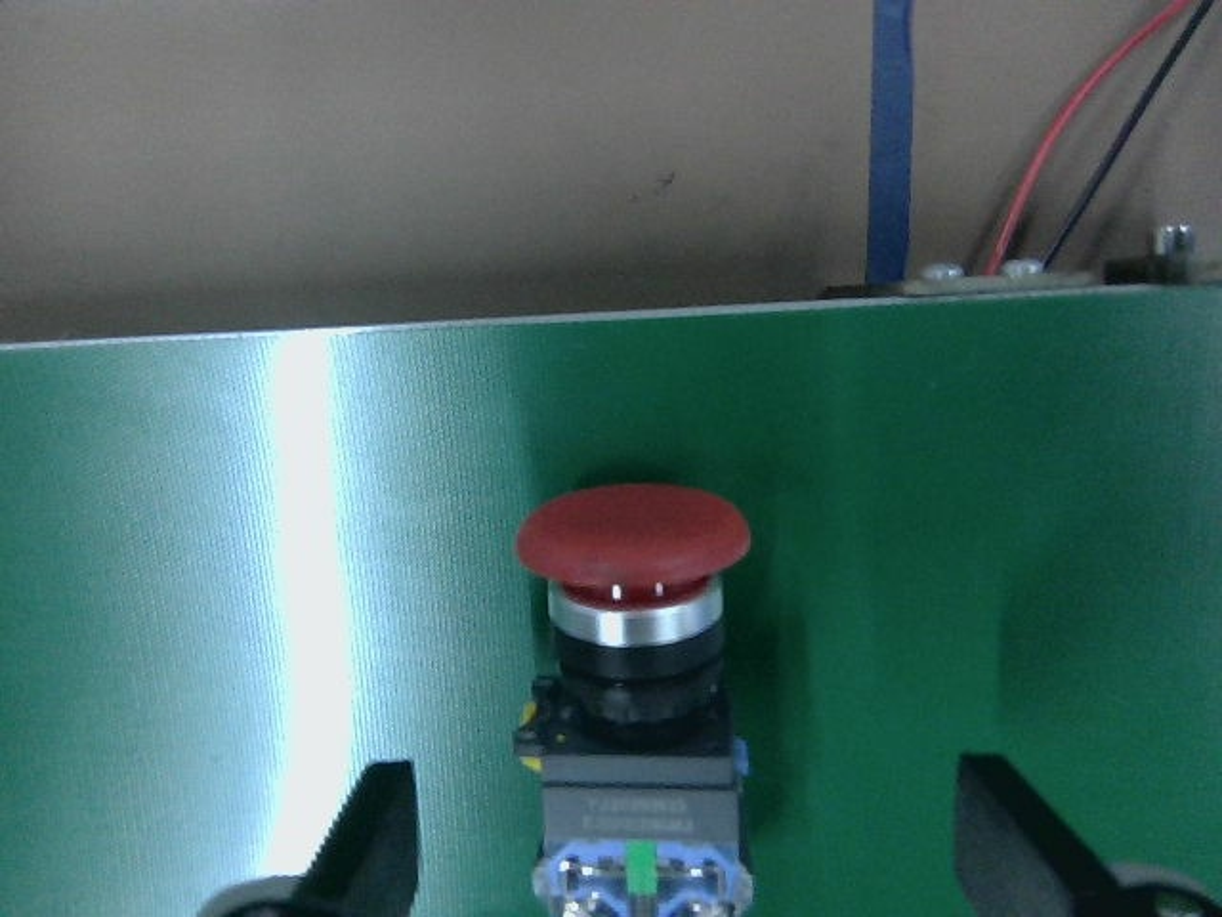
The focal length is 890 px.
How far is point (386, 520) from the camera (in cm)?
17.1
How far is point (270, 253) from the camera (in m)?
0.23
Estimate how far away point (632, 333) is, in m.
0.16
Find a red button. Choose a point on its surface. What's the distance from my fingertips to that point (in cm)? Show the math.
Where the fingertips would meet: at (680, 778), depth ≈ 16.0 cm
Red button: at (634, 545), depth ≈ 14.2 cm
Forward = object depth - fingertip depth = 14.2 - 16.0 = -1.8 cm
Right of the fingertips ≈ -0.9 cm
Down from the fingertips ≈ -4.4 cm
Straight-line distance = √(forward² + right² + down²) = √((-1.8)² + (-0.9)² + (-4.4)²) = 4.8 cm
